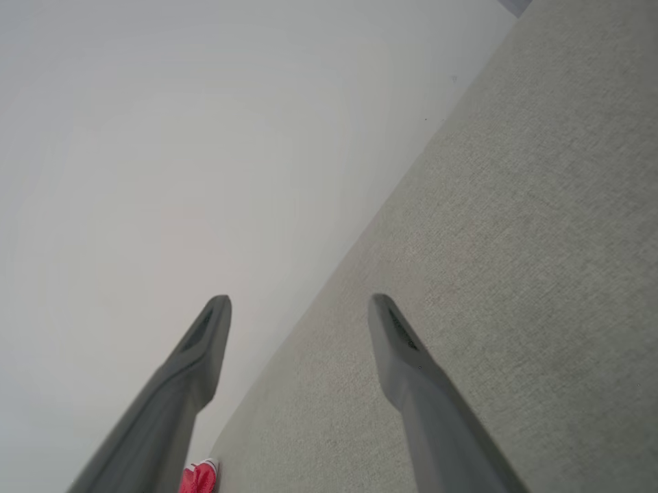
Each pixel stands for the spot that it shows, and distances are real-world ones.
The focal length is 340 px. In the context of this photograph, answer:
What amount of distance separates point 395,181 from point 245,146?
0.795ft

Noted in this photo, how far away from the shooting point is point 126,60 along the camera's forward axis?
1.444 ft

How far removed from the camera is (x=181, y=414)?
0.230ft

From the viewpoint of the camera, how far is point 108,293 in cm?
60.4

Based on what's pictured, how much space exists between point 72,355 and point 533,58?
0.887 meters

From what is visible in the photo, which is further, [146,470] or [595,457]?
[595,457]

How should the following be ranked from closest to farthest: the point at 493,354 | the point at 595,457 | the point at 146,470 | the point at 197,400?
the point at 146,470 → the point at 197,400 → the point at 595,457 → the point at 493,354

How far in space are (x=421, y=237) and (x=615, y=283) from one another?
14.9 cm

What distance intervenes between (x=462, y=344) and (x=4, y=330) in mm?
861

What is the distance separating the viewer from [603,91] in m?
0.204

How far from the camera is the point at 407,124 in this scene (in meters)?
0.514

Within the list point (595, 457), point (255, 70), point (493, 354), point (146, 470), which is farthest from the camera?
point (255, 70)

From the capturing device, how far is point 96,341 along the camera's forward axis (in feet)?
2.131

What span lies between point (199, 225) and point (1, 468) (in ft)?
3.325

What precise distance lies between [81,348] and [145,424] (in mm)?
787

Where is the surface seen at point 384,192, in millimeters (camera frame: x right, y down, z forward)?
(87, -88, 558)

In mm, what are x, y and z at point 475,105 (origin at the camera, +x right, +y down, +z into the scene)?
(131, -128, 320)

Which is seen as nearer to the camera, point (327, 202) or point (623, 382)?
point (623, 382)

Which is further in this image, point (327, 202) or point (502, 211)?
point (327, 202)

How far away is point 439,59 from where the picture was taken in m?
0.479

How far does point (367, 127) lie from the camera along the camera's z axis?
0.512 m

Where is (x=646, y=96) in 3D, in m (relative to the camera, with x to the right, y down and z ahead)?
(0.160, -0.076, 0.181)

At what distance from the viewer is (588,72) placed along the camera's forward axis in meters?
0.220
